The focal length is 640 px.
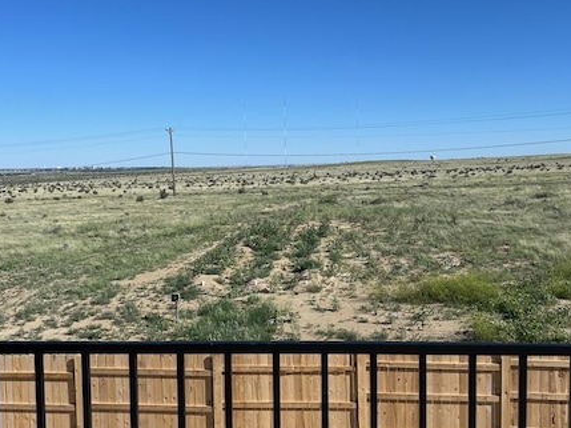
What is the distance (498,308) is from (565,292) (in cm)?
229

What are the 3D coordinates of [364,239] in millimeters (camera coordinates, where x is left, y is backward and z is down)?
(-2726, -22063, 878)

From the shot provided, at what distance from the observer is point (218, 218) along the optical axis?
3196 cm

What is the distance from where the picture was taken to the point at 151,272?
60.1 feet

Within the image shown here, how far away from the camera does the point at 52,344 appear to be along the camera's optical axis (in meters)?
2.25

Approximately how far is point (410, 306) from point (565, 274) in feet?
15.1

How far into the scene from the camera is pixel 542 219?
26.3m

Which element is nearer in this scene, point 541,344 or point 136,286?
point 541,344

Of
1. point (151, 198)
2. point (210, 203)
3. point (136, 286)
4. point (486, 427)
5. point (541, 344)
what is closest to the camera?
point (541, 344)

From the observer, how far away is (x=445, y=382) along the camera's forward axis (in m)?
7.16

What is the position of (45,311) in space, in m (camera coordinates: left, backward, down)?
(5.27, -14.34, 2.14)

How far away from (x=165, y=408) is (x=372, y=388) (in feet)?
18.5

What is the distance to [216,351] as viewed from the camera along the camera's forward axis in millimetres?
2186

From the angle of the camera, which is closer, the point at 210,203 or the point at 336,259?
the point at 336,259

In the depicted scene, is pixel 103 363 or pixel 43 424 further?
pixel 103 363

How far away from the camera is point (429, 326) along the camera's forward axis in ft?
40.2

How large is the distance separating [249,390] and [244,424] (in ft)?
1.39

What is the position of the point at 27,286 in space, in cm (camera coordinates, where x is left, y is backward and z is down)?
(688, -1739, 192)

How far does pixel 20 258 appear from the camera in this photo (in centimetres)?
2262

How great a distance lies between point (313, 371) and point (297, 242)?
1424cm

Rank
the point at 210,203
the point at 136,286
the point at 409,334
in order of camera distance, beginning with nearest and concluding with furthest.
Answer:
1. the point at 409,334
2. the point at 136,286
3. the point at 210,203

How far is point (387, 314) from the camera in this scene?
13322mm

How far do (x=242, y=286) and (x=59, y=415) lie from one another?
9.15m
